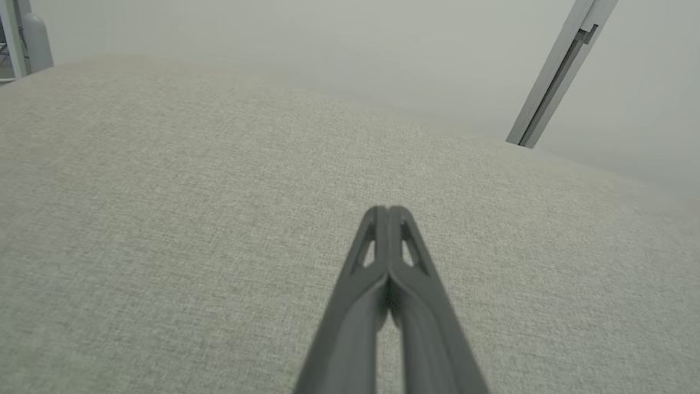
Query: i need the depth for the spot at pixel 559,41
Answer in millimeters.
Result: 627 mm
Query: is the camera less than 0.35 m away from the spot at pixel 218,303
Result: Yes
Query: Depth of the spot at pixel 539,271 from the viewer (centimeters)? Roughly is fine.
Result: 25 cm
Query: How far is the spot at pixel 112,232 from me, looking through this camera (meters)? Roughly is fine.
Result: 0.22 m
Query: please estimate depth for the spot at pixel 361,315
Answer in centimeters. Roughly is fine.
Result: 7 cm
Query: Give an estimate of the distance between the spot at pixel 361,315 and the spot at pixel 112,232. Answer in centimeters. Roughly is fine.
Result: 20 cm
